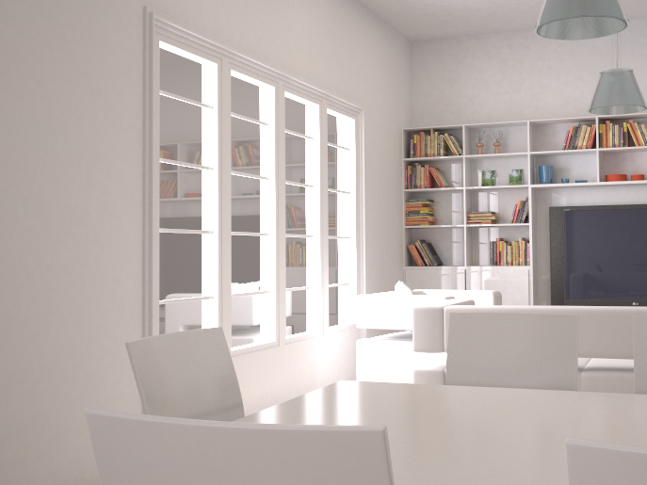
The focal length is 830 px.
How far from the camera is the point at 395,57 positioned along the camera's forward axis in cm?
862

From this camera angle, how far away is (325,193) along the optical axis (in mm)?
6902

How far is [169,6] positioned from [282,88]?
4.81 feet

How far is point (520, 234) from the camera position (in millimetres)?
8565

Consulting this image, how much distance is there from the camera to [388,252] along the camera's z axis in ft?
27.3

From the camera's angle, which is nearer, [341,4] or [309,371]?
[309,371]

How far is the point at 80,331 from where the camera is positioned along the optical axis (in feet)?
13.6

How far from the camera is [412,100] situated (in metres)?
9.14

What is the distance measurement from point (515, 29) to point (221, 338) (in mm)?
6924

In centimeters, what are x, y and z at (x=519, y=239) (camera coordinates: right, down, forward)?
(199, -3, 837)

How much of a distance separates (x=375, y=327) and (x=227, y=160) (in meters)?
1.78

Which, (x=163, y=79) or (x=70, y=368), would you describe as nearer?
(x=70, y=368)

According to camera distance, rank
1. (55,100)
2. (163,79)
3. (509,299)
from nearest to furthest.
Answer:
1. (55,100)
2. (163,79)
3. (509,299)

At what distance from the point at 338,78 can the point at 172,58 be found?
8.10 ft

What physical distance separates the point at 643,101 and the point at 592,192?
2.17 m

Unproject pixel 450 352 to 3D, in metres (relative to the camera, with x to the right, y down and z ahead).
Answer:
(0.47, 0.41, 3.08)

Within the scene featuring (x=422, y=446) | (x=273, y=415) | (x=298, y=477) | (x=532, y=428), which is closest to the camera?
(x=298, y=477)

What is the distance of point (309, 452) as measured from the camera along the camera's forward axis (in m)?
1.10

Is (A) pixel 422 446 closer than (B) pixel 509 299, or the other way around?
(A) pixel 422 446

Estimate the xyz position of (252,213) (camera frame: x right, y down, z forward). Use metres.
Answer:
(-0.49, -0.20, 5.86)

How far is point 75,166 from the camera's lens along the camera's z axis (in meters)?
4.12

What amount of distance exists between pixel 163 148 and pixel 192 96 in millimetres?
473

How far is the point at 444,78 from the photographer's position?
9.00 meters
